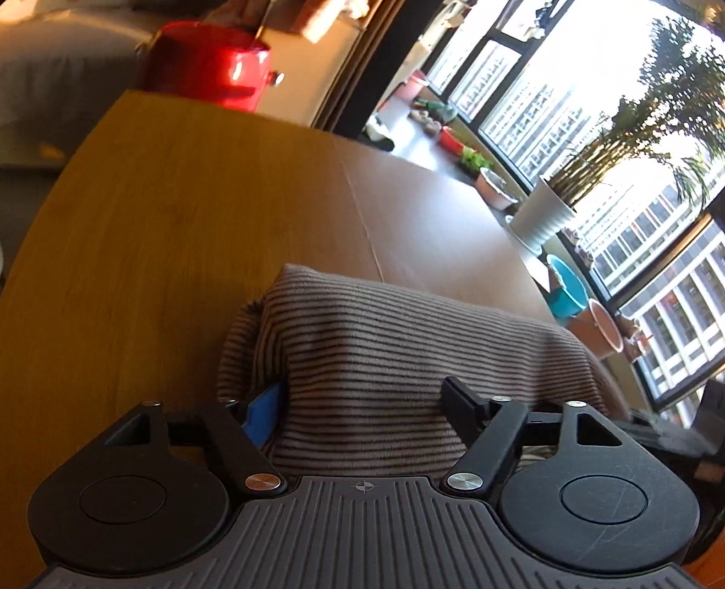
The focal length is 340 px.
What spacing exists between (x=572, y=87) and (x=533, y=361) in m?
2.846

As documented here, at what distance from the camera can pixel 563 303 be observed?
1549 millimetres

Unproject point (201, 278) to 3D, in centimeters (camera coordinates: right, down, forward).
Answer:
(-9.7, -1.0, 19.3)

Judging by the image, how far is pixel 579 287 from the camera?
1647 mm

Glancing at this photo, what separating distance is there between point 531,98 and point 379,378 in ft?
10.135

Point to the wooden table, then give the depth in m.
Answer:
(179,216), 0.212 m

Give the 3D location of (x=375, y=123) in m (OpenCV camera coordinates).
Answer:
(0.072, -0.982, 1.809)

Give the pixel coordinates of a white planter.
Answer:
(546, 216)

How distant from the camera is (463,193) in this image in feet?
1.633

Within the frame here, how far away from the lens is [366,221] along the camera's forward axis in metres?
0.315

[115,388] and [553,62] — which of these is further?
[553,62]

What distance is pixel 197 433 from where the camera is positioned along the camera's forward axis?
0.083 metres

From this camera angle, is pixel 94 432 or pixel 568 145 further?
pixel 568 145

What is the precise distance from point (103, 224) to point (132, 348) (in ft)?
0.312

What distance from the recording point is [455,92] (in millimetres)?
3097

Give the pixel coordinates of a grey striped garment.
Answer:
[408, 345]

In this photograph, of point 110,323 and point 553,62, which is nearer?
point 110,323

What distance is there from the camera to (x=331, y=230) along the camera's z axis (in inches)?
11.07

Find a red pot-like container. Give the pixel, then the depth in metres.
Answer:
(211, 66), 0.418 metres

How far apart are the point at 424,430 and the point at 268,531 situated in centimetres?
10.3

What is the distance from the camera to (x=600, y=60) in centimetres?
164.4
